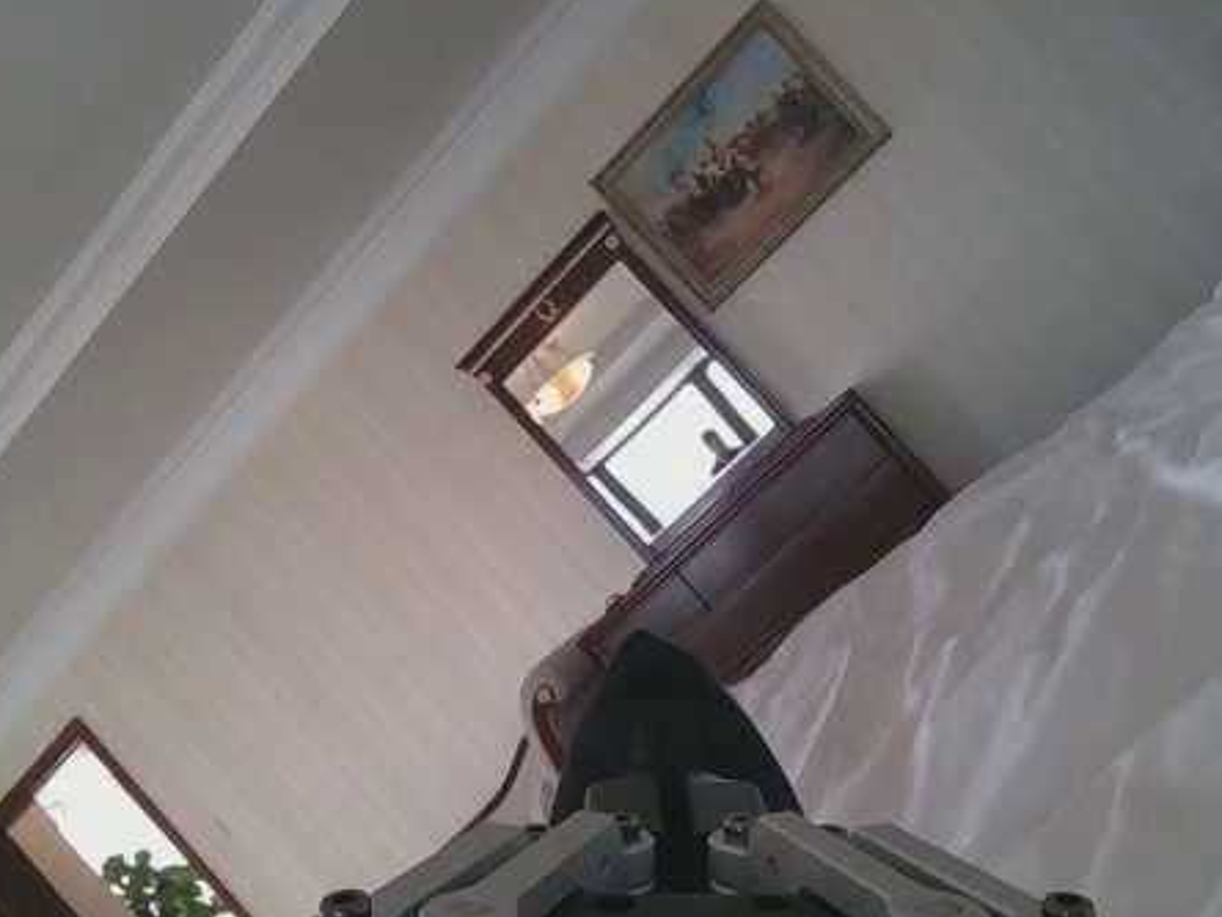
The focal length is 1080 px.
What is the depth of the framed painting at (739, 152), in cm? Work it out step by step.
Physical size ~ 77.4 cm
Opposite edges: (647, 245), (826, 66)
Size in pixels = sqrt((826 - 647)**2 + (245 - 66)**2) = 253 px
Distance = focal length * physical size / size in pixels = 1080 * 77.4 / 253 = 330.4 cm
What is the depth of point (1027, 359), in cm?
332.9
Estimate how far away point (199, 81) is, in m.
2.740
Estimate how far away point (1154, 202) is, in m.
3.170
